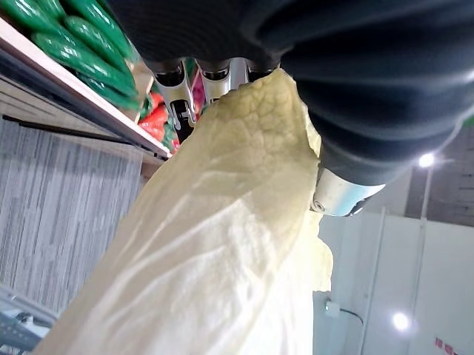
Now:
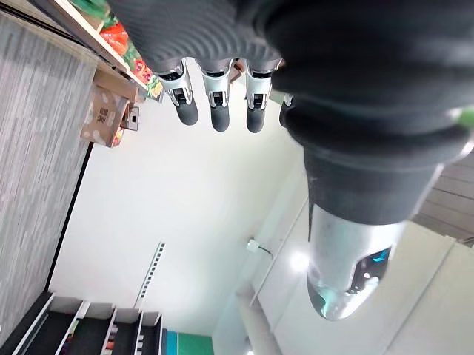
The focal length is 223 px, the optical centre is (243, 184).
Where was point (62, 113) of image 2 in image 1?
[117, 208]
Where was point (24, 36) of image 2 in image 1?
[80, 151]
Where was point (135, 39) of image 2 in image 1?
on the gripper
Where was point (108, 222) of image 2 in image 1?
hidden
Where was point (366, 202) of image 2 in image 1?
on the gripper
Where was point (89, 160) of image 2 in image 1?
hidden
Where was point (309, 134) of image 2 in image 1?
on the gripper
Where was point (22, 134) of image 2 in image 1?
[84, 235]
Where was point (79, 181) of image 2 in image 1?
hidden
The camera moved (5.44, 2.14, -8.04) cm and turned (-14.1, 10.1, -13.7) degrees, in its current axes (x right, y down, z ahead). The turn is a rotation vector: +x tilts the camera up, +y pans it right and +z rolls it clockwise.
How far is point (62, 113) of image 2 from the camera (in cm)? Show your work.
Same point in image 1: (117, 208)
Lens distortion: small
With the camera's turn undone = (117, 208) rotated by (14.1, -10.1, 13.7) degrees = (60, 112)
Shift in x = 60 - 62 = -2 px, too small to triangulate
Estimated depth ~ 154.9 cm
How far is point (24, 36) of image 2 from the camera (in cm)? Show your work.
Same point in image 1: (80, 151)
Lens distortion: too large to triangulate
Estimated depth ~ 99.4 cm
